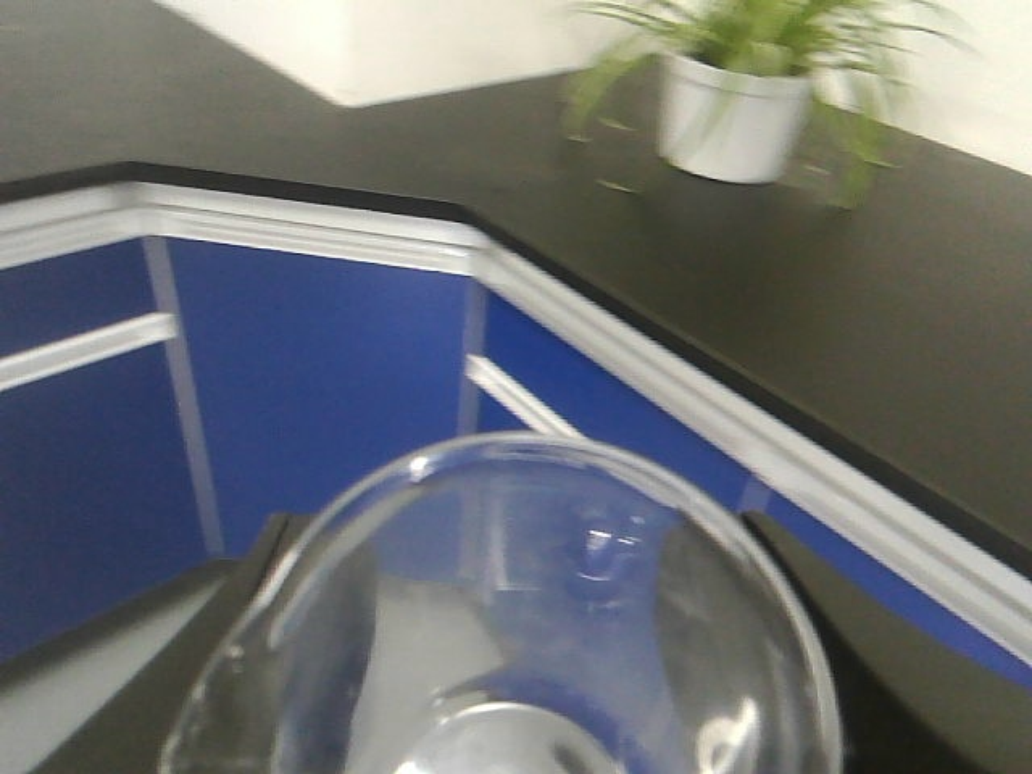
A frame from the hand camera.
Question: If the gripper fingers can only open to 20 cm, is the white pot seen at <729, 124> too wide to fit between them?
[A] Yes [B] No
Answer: [B]

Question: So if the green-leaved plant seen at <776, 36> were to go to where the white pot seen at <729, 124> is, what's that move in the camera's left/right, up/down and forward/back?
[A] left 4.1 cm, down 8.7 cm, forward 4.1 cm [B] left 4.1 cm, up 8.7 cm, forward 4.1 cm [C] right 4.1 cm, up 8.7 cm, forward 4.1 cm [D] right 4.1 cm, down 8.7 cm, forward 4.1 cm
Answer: [A]

